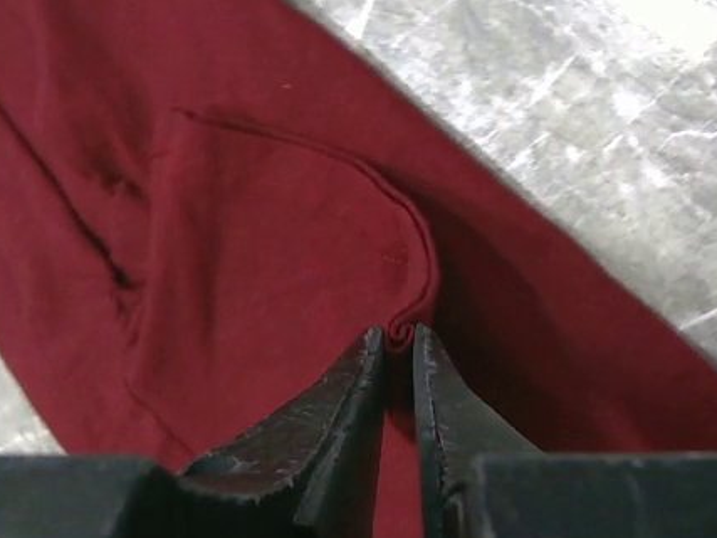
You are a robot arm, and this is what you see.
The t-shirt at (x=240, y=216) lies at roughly 9.2 inches from the camera.
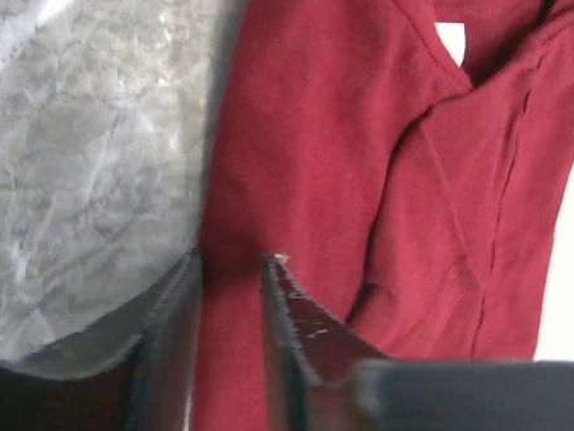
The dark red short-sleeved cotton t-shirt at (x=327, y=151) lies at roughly 6.2 inches from the camera.
